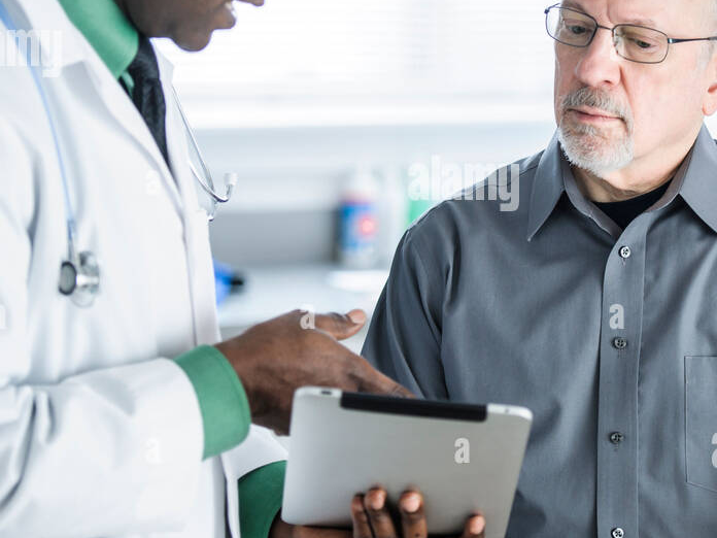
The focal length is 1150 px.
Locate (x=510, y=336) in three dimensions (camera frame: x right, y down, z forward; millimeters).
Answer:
(175, 78, 1320)

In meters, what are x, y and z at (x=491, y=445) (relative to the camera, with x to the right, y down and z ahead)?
(0.11, 0.14, 0.91)

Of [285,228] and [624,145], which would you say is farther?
[285,228]

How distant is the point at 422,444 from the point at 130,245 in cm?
28

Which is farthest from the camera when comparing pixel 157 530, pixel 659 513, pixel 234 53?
pixel 234 53

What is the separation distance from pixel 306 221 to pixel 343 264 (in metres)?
0.13

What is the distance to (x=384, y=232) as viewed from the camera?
8.23 feet

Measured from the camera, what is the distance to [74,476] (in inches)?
33.0

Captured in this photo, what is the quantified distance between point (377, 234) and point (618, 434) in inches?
50.6

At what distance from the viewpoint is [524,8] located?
260cm

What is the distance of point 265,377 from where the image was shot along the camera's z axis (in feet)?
2.94

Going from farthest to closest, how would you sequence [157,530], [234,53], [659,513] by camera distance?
[234,53] → [659,513] → [157,530]

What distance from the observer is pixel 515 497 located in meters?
1.30

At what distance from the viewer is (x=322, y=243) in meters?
2.56

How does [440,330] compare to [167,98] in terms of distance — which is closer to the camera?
[167,98]

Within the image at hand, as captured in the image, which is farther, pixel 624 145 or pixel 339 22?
pixel 339 22

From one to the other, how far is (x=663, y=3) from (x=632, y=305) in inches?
13.9

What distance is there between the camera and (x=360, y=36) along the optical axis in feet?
8.35

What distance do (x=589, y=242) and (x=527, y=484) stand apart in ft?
0.95

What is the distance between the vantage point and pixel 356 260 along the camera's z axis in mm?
2484

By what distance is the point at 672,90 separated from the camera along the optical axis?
1337 millimetres

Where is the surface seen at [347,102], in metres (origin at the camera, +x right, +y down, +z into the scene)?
(-0.02, -0.37, 2.57)

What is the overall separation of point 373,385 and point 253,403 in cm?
9
